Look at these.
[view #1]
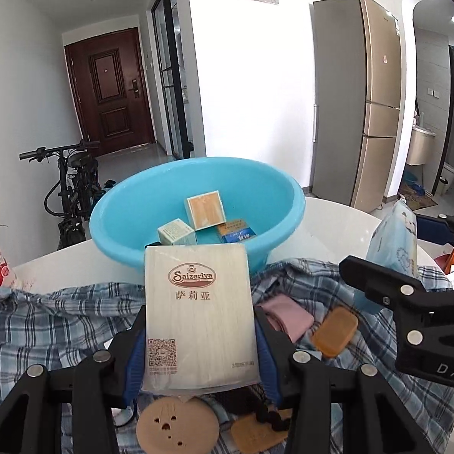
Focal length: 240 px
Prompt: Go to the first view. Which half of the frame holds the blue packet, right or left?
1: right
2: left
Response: 1

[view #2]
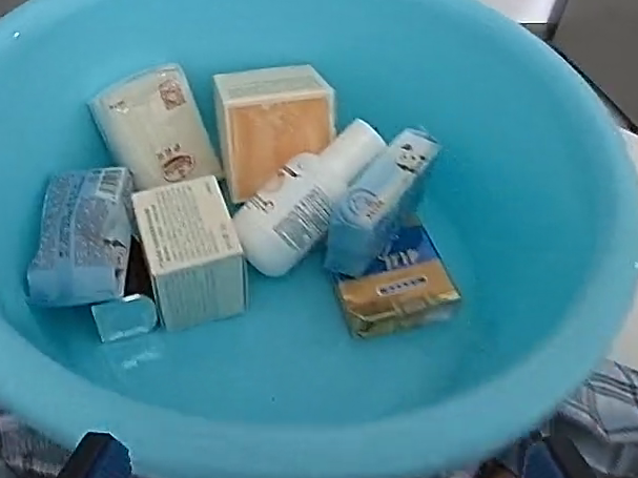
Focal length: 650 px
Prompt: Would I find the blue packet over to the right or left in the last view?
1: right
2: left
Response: 2

